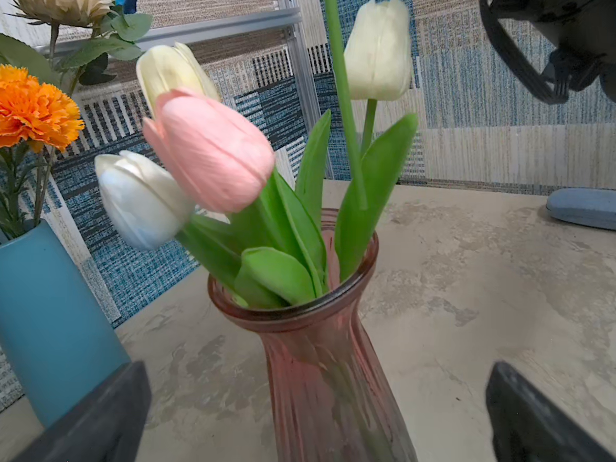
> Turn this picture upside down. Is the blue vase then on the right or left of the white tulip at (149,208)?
right
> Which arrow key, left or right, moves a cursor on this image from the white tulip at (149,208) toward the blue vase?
left
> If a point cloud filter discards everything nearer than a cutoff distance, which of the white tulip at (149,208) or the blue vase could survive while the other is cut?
the blue vase
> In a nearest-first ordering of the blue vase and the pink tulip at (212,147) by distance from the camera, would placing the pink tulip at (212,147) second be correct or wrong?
wrong
